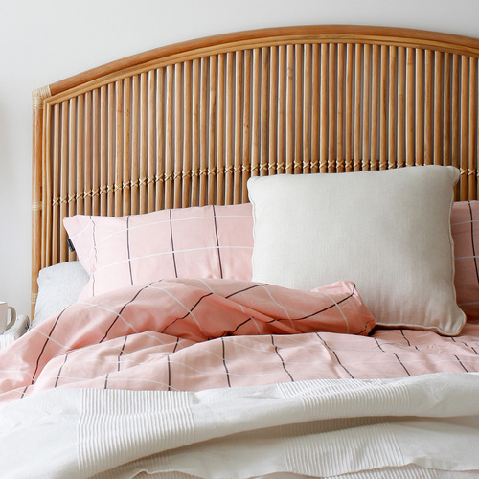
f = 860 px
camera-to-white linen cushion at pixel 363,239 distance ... 1.96 metres
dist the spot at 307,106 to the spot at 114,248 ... 0.72 metres
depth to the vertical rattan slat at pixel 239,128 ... 2.47 metres
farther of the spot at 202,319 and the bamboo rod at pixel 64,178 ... the bamboo rod at pixel 64,178
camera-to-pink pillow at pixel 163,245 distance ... 2.14 metres
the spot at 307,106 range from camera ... 2.47 metres
